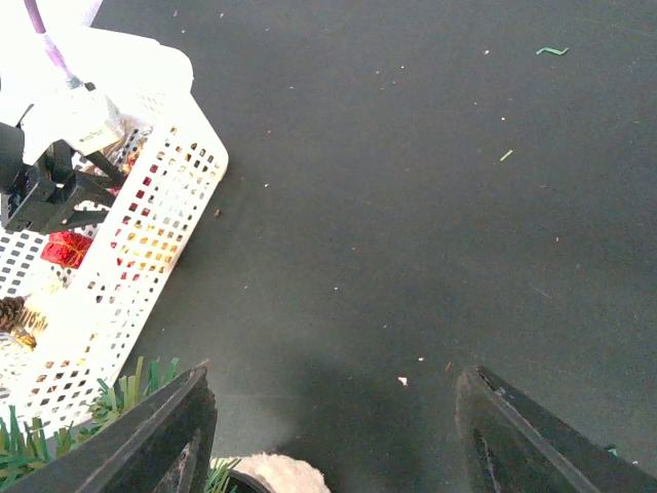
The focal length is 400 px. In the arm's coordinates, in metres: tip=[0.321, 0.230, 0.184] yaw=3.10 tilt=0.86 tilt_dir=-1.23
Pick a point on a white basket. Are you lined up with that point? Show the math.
White basket: at (85, 344)
Where the gripper would land if it went straight down: (450, 386)
Gap right in the picture ~ -0.254 m
Gap up in the picture ~ 0.028 m
Picture right, in the arm's axes = (cos(yaw), sin(yaw)) = (cos(3.10), sin(3.10)) = (-0.999, 0.042)
Picture up, in the arm's axes = (-sin(yaw), cos(yaw)) = (-0.042, -0.999)
Move = gap right * picture right + gap up * picture up = -0.254 * (-0.999, 0.042) + 0.028 * (-0.042, -0.999) = (0.253, -0.039) m
Target = tip + move = (0.321, 0.230) + (0.253, -0.039) = (0.574, 0.191) m
Distance to move = sqrt(0.253**2 + (-0.039)**2) = 0.256 m
Lined up (within 0.02 m)? 0.256 >= 0.02, so no
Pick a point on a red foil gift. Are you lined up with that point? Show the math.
Red foil gift: at (67, 247)
Where the gripper would land if it went straight down: (450, 386)
Gap right in the picture ~ -0.350 m
Gap up in the picture ~ 0.130 m
Picture right, in the arm's axes = (cos(yaw), sin(yaw)) = (cos(3.10), sin(3.10)) = (-0.999, 0.042)
Picture up, in the arm's axes = (-sin(yaw), cos(yaw)) = (-0.042, -0.999)
Move = gap right * picture right + gap up * picture up = -0.350 * (-0.999, 0.042) + 0.130 * (-0.042, -0.999) = (0.344, -0.145) m
Target = tip + move = (0.321, 0.230) + (0.344, -0.145) = (0.665, 0.085) m
Distance to move = sqrt(0.344**2 + (-0.145)**2) = 0.373 m
Lined up (within 0.02 m)? 0.373 >= 0.02, so no
